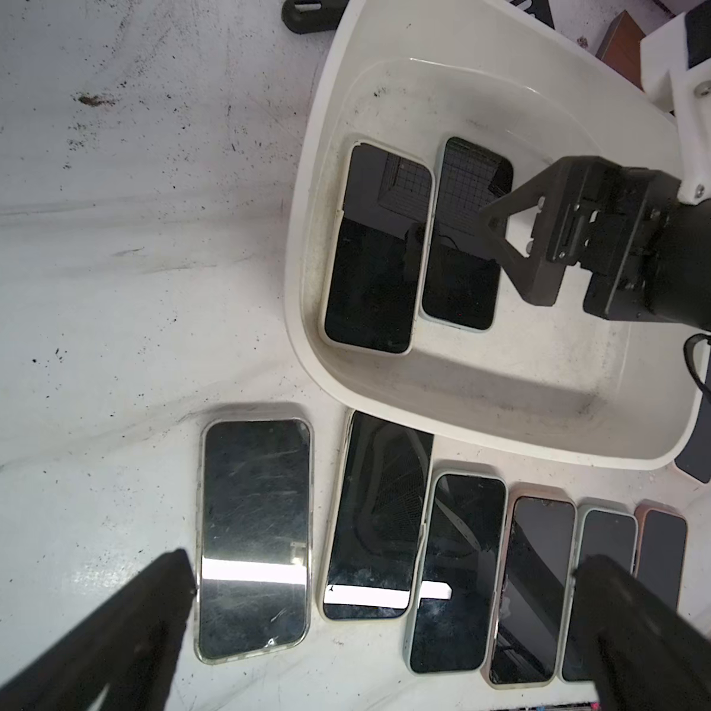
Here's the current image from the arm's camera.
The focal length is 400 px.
<question>Is the phone @ (376, 527) still farther away than 2.6 inches along the line the tool tip is pointing?</question>
<answer>yes</answer>
<question>lateral offset of the phone @ (376, 527) from the end effector's fingertips. Measure in inches. Tell me briefly.</question>
<answer>Approximately 0.4 inches to the left.</answer>
